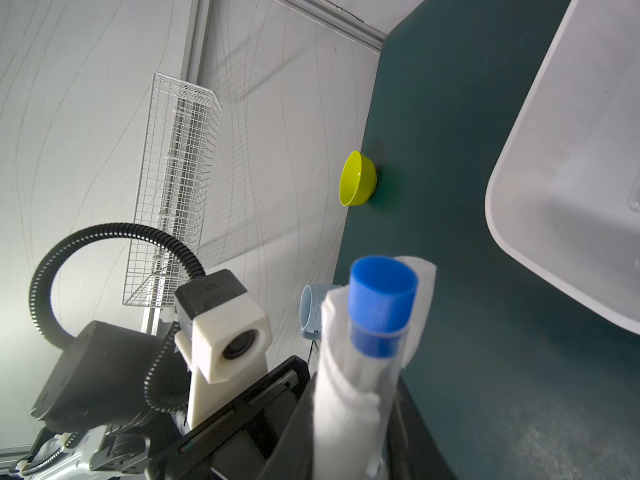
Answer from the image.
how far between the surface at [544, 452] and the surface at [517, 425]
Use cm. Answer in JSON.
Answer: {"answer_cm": 2.3}
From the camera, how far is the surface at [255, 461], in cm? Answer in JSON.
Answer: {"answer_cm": 15.4}
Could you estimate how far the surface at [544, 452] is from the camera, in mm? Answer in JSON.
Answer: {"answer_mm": 200}
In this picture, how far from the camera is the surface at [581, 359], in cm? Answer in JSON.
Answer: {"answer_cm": 18.6}
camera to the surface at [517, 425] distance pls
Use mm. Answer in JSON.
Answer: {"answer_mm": 222}
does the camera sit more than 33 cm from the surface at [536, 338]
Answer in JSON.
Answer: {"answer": false}
